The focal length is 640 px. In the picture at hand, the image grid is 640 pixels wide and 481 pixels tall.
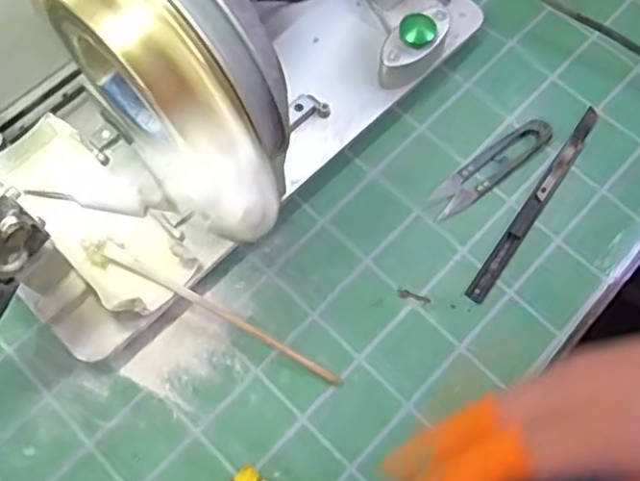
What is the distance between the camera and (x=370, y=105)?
0.421m

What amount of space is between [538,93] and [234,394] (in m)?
0.286

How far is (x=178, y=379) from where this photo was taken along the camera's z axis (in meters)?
0.378

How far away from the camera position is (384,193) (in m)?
0.423

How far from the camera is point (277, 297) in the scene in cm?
39.8

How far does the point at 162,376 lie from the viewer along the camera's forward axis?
37.9cm

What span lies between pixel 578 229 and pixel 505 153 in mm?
68

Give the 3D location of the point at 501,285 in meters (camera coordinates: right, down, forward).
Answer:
(0.113, 0.028, 0.401)

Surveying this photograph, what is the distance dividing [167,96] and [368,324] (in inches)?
8.05

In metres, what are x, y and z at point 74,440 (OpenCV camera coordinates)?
(-0.140, 0.113, 0.366)

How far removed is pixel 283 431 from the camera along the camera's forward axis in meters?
0.369

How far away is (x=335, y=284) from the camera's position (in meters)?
0.400

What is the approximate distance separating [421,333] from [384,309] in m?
0.026

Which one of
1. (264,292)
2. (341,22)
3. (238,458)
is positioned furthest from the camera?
(341,22)

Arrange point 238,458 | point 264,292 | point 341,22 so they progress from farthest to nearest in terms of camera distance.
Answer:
point 341,22
point 264,292
point 238,458

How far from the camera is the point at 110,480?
358mm

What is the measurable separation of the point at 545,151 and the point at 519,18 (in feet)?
0.352

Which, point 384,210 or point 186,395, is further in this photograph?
point 384,210

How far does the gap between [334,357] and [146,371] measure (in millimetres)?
111

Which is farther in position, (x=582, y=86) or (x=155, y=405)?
(x=582, y=86)

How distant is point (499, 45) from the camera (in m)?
0.463

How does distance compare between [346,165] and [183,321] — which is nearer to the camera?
[183,321]

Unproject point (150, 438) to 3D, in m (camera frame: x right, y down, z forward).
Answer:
(-0.096, 0.112, 0.366)
